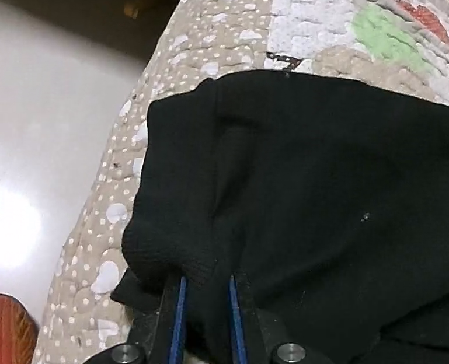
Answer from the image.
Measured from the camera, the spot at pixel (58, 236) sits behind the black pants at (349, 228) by 0.30 m.
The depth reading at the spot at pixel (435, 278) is 0.17 m.
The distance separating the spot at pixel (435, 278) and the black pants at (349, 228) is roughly 0.06 m.
